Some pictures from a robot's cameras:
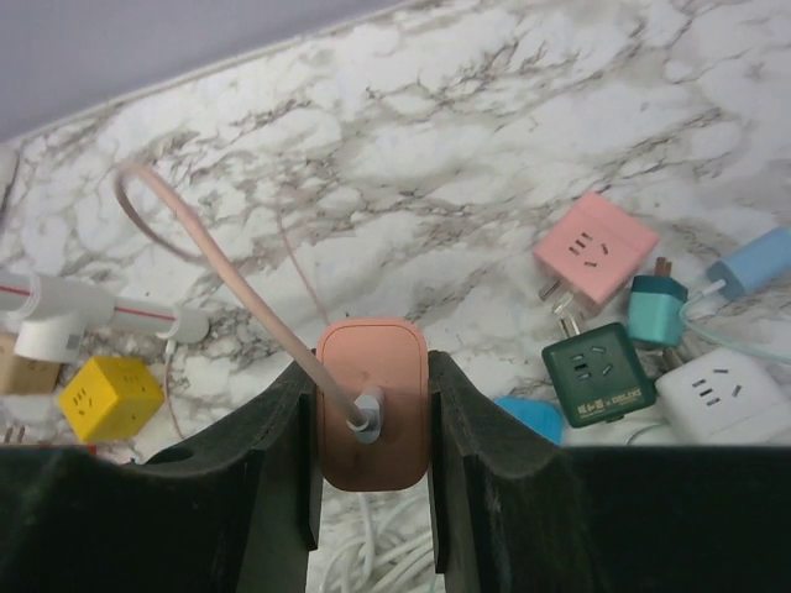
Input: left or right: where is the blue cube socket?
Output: Right
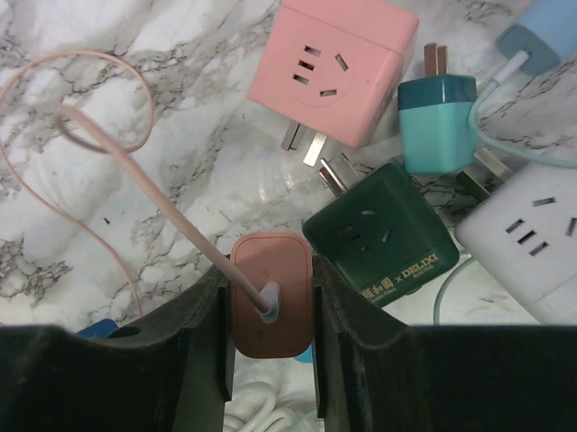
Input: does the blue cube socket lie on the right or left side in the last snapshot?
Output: Right
